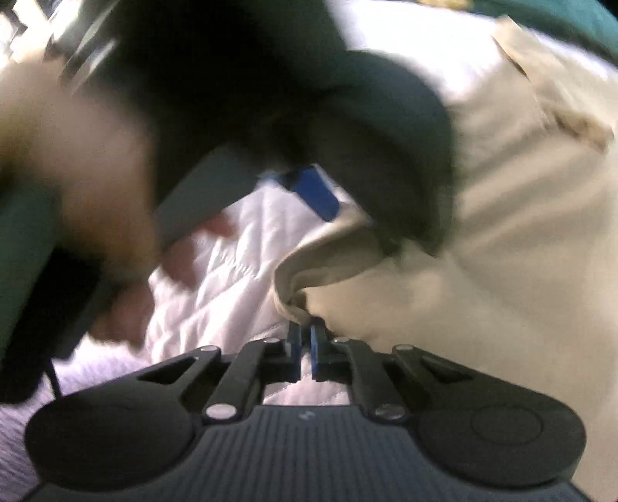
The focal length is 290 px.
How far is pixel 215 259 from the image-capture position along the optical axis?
233 millimetres

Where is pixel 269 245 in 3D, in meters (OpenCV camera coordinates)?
(-0.035, -0.016, 0.228)

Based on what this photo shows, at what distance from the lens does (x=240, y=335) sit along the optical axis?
20.6 cm

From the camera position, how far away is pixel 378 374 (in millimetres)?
74

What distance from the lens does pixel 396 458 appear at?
42mm

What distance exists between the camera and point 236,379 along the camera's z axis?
0.070 metres

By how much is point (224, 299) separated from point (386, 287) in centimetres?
12.2

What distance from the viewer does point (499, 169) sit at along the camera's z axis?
0.210 meters

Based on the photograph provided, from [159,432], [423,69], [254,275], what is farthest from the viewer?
[423,69]

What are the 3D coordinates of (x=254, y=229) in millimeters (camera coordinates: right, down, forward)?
(-49, -29, 238)

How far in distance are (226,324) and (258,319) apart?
0.085ft

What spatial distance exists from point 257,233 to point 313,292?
82mm

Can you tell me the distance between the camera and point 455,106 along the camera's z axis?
0.844 ft

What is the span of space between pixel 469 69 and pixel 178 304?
1.471 feet

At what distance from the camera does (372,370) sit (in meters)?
0.077

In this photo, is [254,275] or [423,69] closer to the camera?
[254,275]

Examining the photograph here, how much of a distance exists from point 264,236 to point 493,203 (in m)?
0.192

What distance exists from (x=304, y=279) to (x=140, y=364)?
178 mm

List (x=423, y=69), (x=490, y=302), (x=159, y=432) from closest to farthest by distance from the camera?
1. (x=159, y=432)
2. (x=490, y=302)
3. (x=423, y=69)

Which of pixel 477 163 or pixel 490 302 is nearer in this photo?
pixel 490 302

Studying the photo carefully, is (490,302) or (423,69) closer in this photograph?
(490,302)

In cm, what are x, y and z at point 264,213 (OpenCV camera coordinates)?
(-4.2, -4.4, 24.3)

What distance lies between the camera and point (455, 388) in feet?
0.202
